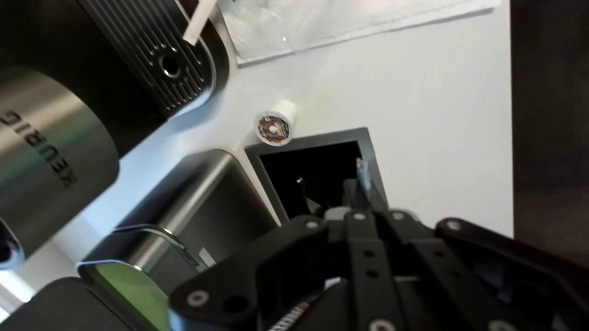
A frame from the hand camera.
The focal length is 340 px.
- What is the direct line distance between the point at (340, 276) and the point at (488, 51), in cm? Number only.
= 31.8
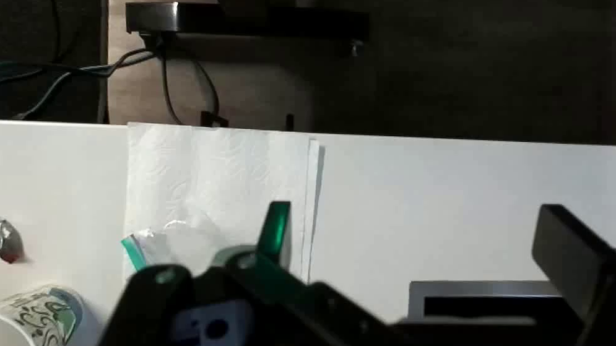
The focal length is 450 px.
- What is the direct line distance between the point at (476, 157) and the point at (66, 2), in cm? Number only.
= 117.7
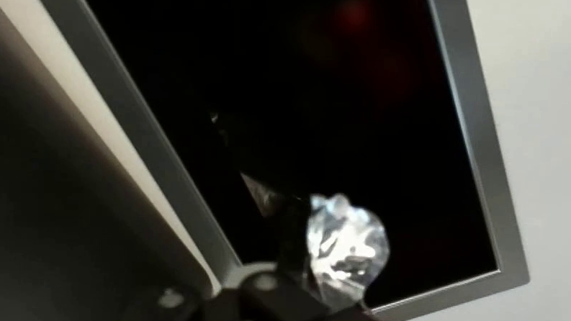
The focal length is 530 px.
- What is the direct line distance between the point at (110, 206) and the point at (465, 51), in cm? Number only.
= 19.6
